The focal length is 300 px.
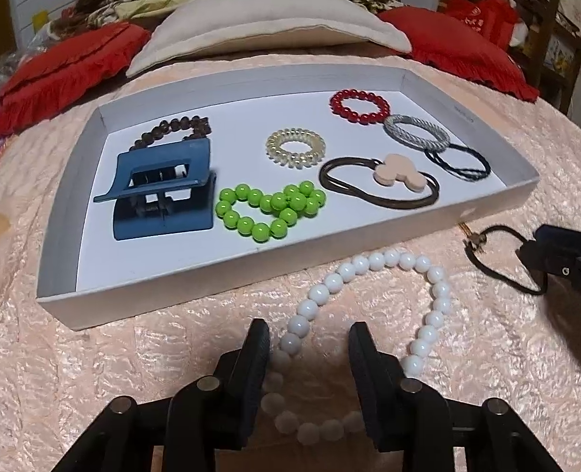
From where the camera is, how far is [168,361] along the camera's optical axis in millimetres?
114

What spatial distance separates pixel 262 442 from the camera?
9.4cm

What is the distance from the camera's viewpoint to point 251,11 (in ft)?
1.102

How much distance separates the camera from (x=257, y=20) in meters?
0.341

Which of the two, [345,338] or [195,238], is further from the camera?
[195,238]

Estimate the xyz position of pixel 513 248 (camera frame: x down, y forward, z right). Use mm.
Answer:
(5, 162, 154)

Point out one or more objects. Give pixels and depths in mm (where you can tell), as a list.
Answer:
- pillow [273, 28]: 345 mm
- clear spiral tie [294, 146]
- white bead bracelet [426, 283]
- silver band [416, 135]
- white tray [257, 261]: 122 mm
- pink charm [395, 172]: 189 mm

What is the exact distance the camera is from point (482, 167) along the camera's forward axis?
8.65 inches

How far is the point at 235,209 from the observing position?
0.560ft

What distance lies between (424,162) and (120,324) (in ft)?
0.760

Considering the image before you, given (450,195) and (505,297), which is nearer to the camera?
(505,297)

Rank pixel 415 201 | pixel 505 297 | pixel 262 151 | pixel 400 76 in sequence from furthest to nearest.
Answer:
pixel 400 76 → pixel 262 151 → pixel 415 201 → pixel 505 297

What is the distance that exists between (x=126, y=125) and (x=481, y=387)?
336mm

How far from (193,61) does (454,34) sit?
19.12 inches

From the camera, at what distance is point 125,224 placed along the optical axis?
5.97 inches

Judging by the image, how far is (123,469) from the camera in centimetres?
4.4

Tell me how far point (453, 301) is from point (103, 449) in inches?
6.36

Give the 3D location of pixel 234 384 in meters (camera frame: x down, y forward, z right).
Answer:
(0.043, 0.078, -0.017)
